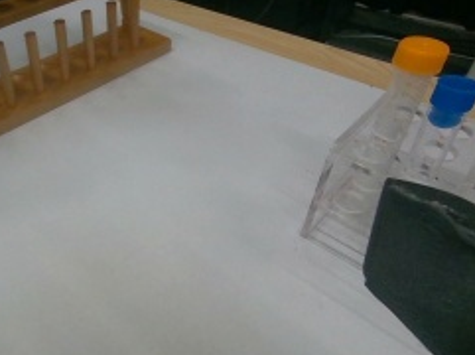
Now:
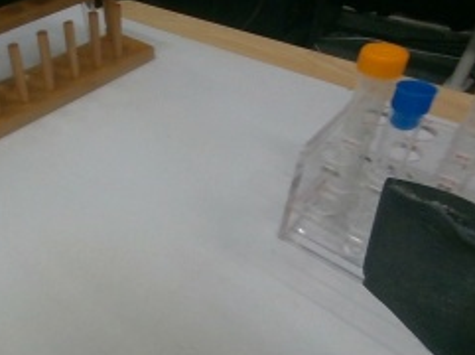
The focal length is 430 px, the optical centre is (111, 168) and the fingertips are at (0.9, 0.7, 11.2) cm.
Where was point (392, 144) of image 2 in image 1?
[427, 142]
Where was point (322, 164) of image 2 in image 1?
[352, 162]
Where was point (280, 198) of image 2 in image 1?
[305, 196]
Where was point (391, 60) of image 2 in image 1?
[431, 54]
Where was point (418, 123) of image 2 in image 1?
[460, 121]
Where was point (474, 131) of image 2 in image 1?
out of view
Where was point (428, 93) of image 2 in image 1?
[474, 89]
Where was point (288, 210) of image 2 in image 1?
[313, 208]
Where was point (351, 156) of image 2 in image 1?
[382, 154]
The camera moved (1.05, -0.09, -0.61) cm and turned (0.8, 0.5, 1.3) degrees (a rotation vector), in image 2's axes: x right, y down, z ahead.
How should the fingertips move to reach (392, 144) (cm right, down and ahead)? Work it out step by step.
In image 1: (427, 142)
Lens distortion: small
Corrected for the turn = (427, 142) rotated by (-0.8, -0.5, -1.3) degrees = (420, 141)
Parallax in x = 420 − 392 = 28 px
Pixels from centre = 420 − 111 = 309 px
Depth = (focal length × move right − pixels from centre × move ahead) ÷ parallax = (430 × 1.05 − 309 × (-0.61)) ÷ 28 = (451.5 − (-188.49)) ÷ 28 = 639.99 ÷ 28 = 22.9 cm
Right of the camera = (x − centre x) × depth ÷ focal length = (392 − 111) × 22.9 ÷ 430 = 15.0 cm
Down from the camera = (y − centre y) × depth ÷ focal length = (144 − 168) × 22.9 ÷ 430 = -1.3 cm
From the fingertips = (right, down, depth) − fingertips = (15.0, -1.3, 22.9) − (0.9, 0.7, 11.2) = (14.1, -2.0, 11.7) cm
Between the fingers? no
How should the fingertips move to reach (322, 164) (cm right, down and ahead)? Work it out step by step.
In image 1: (352, 162)
Lens distortion: small
Corrected for the turn = (352, 162) rotated by (-0.8, -0.5, -1.3) degrees = (347, 163)
Parallax in x = 347 − 322 = 25 px
Pixels from centre = 347 − 111 = 236 px
Depth = (focal length × move right − pixels from centre × move ahead) ÷ parallax = (430 × 1.05 − 236 × (-0.61)) ÷ 25 = (451.5 − (-143.96)) ÷ 25 = 595.46 ÷ 25 = 23.8 cm
Right of the camera = (x − centre x) × depth ÷ focal length = (322 − 111) × 23.8 ÷ 430 = 11.7 cm
Down from the camera = (y − centre y) × depth ÷ focal length = (164 − 168) × 23.8 ÷ 430 = -0.2 cm
From the fingertips = (right, down, depth) − fingertips = (11.7, -0.2, 23.8) − (0.9, 0.7, 11.2) = (10.8, -0.9, 12.6) cm
Between the fingers? no
